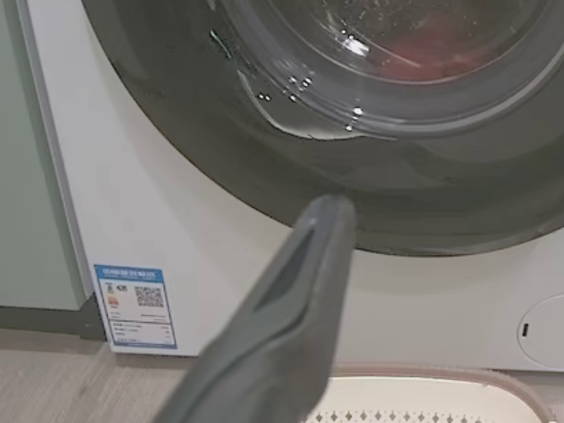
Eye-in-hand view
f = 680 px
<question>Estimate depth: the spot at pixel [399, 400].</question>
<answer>62.8 cm</answer>
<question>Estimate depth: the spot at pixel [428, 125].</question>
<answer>58.5 cm</answer>
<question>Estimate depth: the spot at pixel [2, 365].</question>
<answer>94.0 cm</answer>
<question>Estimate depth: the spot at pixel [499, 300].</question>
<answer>70.2 cm</answer>
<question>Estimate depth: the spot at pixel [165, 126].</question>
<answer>63.0 cm</answer>
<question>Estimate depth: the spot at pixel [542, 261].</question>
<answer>66.0 cm</answer>
